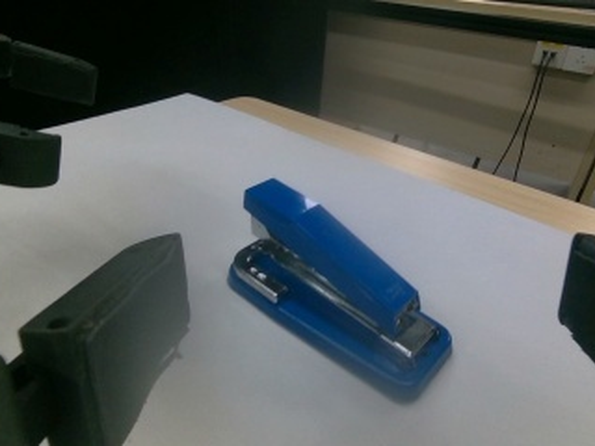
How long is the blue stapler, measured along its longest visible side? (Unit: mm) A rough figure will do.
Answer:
128
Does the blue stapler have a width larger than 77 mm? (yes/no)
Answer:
No.
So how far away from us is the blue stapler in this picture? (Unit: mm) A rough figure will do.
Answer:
222
